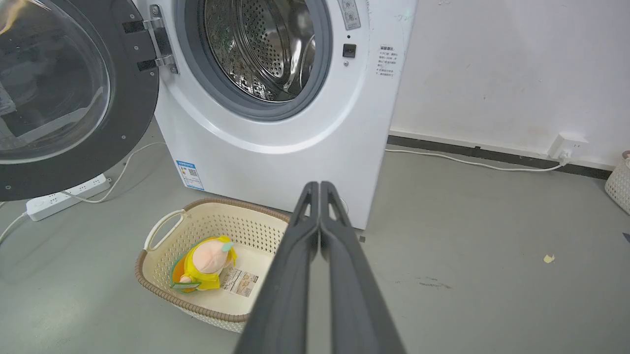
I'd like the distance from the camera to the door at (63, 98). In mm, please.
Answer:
405 mm.
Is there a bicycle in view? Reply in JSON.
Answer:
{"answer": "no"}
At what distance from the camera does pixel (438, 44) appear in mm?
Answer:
806 mm.
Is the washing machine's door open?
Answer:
Yes, the washing machine's door is open.
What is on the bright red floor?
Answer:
The floor is grey, not red; a basket is on it.
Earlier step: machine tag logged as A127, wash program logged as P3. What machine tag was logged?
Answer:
The machine tag logged was A127.
